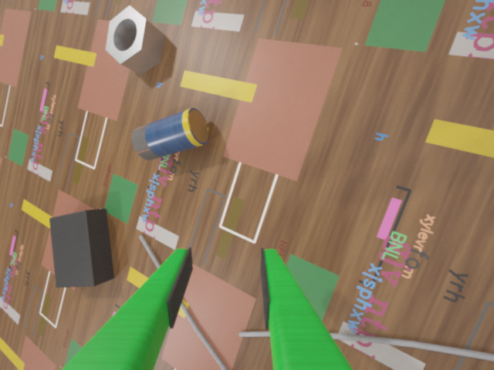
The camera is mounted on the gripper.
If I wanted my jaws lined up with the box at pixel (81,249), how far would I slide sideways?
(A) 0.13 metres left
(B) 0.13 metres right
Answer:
A
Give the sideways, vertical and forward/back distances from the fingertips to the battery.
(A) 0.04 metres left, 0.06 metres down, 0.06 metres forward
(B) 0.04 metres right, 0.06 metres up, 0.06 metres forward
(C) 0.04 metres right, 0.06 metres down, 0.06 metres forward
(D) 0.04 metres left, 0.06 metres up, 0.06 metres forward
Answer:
D
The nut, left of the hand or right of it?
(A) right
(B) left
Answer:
B
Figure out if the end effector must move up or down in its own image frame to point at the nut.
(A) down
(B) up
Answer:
B
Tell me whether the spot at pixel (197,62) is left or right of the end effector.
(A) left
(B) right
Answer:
A
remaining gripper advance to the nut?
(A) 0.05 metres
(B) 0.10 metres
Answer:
B
